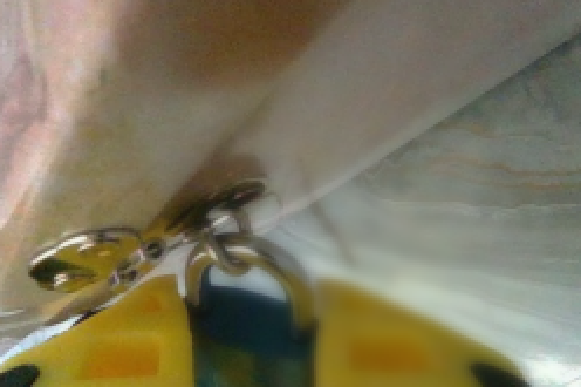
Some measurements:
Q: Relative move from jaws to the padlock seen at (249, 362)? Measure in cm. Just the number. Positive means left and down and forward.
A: (0.1, 0.1, -1.0)
